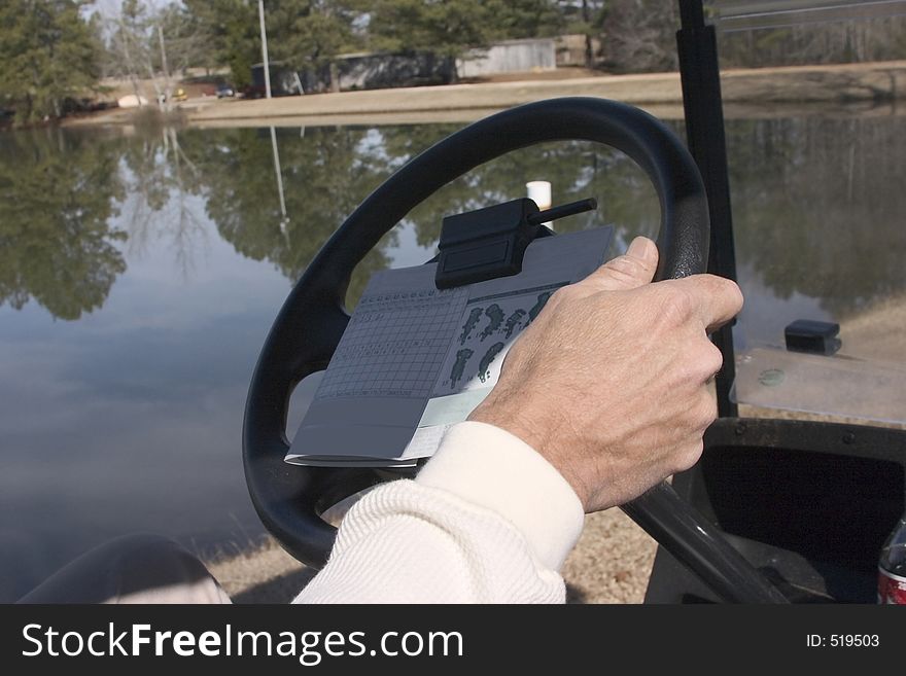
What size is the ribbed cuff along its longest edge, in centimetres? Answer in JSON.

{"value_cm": 9.2}

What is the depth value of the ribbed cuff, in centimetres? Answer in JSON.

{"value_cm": 82.9}

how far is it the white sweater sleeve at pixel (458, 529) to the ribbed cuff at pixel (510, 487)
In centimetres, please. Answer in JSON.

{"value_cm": 4.6}

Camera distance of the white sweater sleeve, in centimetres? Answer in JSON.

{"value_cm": 79.8}

